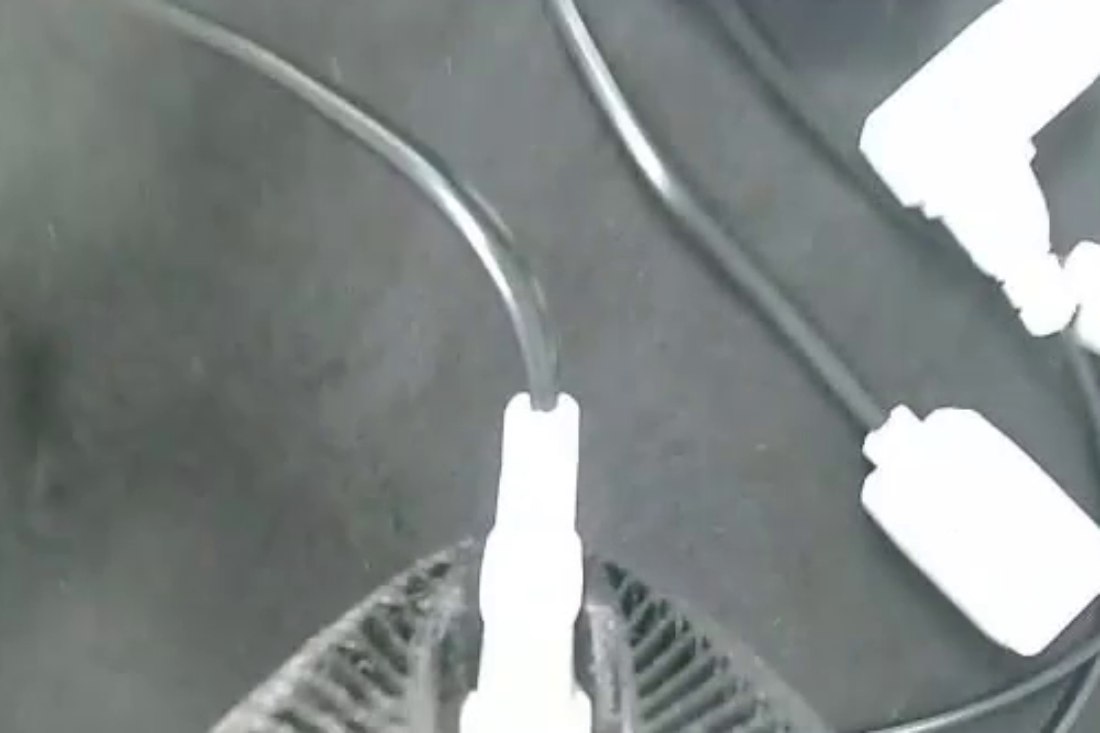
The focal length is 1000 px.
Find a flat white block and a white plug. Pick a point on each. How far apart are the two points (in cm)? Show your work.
Flat white block: pixel (988, 524), depth: about 20.7 cm
White plug: pixel (531, 575), depth: about 11.9 cm
Difference across the image: about 8.9 cm
Depth difference = 20.7 - 11.9 = 8.8 cm
Total distance = sqrt(difference across the image^2 + depth difference^2) = sqrt(8.9^2 + 8.8^2) = 12.5 cm
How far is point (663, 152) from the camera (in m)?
0.22
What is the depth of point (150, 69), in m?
0.23
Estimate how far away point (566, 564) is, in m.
0.12
